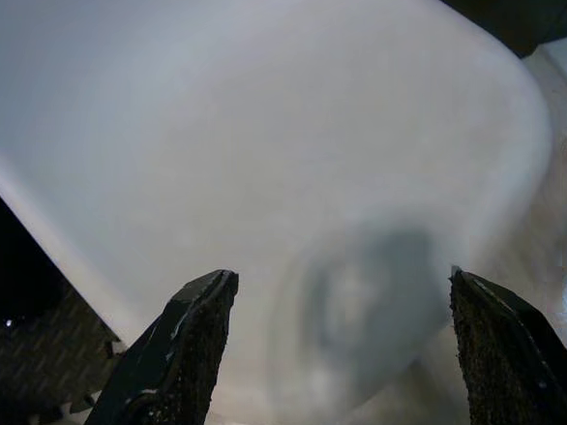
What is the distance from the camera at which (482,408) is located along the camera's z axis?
3.46 inches

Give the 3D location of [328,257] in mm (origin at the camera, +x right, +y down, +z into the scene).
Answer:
(36, 36, 318)

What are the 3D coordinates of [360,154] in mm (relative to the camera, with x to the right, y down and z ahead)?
(71, -53, 368)

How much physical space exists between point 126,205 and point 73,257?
5.7 centimetres

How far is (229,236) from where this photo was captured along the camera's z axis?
31.9 cm

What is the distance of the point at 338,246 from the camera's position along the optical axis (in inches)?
12.74

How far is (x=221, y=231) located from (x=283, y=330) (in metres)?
0.09

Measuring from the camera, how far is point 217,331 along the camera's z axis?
0.325ft

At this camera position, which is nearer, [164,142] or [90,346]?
[164,142]

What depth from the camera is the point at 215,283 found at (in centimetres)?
10.3

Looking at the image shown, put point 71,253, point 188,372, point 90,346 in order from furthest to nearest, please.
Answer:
point 90,346 → point 71,253 → point 188,372

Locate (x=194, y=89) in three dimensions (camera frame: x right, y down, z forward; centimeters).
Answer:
(-8.7, -12.0, 38.9)

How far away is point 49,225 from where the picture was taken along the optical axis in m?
0.29

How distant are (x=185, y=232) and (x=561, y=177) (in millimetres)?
828

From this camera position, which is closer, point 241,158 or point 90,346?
point 241,158

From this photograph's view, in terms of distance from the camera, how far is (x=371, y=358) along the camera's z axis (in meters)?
0.29

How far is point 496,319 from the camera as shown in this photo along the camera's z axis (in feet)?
0.28

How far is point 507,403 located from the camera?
77 mm

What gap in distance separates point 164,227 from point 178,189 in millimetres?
37

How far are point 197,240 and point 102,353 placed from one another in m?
0.43

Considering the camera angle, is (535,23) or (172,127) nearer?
(172,127)

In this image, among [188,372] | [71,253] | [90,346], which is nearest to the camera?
[188,372]
